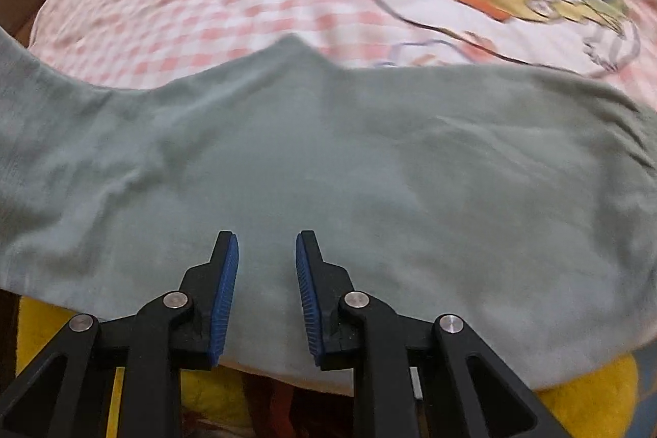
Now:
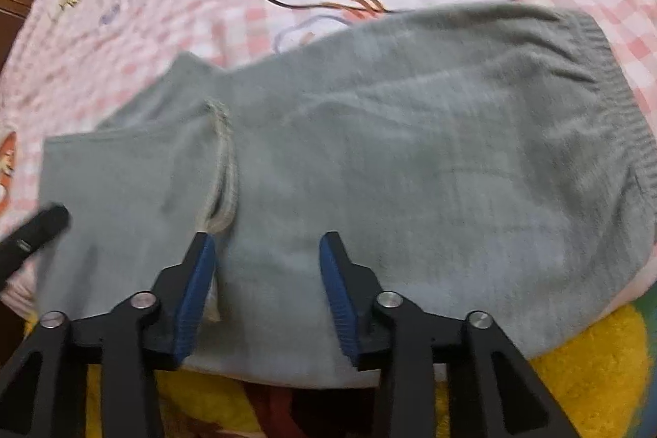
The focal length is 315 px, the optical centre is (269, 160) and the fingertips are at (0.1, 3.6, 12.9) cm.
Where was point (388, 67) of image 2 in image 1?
[512, 112]
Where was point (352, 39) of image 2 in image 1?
[484, 76]
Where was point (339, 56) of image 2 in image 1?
[474, 90]
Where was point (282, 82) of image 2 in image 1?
[417, 98]
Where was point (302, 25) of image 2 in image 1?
[421, 44]
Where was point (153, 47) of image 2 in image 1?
[241, 19]
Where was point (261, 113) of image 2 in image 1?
[393, 122]
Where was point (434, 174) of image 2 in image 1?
[534, 217]
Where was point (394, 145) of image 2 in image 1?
[512, 183]
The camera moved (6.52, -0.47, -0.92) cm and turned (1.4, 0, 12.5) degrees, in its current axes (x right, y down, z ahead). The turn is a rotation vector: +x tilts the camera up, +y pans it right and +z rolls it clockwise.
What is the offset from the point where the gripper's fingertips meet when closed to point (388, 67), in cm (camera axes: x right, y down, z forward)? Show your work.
In image 1: (512, 112)
Lens distortion: too large to triangulate
Depth ≈ 14.1 cm
Right of the camera ≈ 5.8 cm
Down from the camera ≈ -4.6 cm
Offset = (right, down, depth) - fingertips = (5.8, -4.6, 14.1) - (0.1, 3.6, 12.9) = (5.7, -8.2, 1.2) cm
Between the fingers? no
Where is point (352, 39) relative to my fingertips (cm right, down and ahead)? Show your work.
In image 1: (484, 76)
Lens distortion: too large to triangulate
Depth ≈ 15.4 cm
Right of the camera ≈ 4.4 cm
Down from the camera ≈ -6.4 cm
Offset = (right, down, depth) - fingertips = (4.4, -6.4, 15.4) - (0.1, 3.6, 12.9) = (4.3, -10.0, 2.5) cm
Between the fingers? no
